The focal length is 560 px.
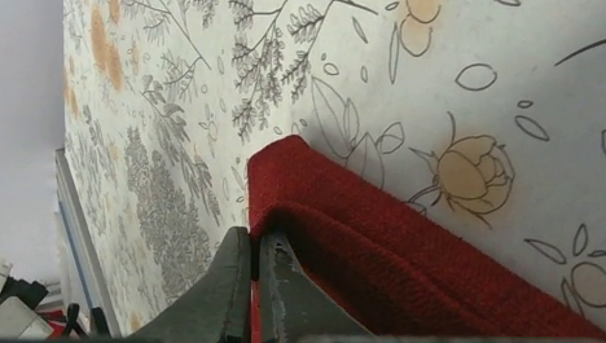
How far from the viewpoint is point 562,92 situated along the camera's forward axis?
97 millimetres

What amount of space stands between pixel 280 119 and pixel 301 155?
1.07 inches

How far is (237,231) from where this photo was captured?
137mm

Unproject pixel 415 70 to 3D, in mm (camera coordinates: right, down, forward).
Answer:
(24, -22, 125)

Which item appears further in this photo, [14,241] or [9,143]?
[14,241]

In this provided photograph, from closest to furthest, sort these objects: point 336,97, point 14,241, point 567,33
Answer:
point 567,33
point 336,97
point 14,241

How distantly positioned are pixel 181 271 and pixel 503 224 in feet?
0.700

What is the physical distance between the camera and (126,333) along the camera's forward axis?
1.484ft

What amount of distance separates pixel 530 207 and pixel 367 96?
5.0 centimetres

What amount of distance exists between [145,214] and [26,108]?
333 millimetres

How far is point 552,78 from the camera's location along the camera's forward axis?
0.098 metres

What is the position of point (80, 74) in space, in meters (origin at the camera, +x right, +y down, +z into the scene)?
(-0.185, -0.081, 0.451)

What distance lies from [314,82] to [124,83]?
20.7 centimetres

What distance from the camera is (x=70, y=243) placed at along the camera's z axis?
2.070 ft

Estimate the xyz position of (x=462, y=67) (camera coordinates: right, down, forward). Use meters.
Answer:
(0.031, -0.021, 0.114)

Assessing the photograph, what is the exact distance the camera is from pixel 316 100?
0.524 ft

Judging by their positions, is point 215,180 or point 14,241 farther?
point 14,241

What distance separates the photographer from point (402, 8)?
12.5cm

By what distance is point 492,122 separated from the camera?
110mm

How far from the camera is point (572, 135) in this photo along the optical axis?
0.316ft

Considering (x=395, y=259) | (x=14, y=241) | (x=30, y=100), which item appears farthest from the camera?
(x=14, y=241)

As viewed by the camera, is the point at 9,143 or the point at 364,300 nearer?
the point at 364,300

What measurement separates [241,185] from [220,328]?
5.26 inches
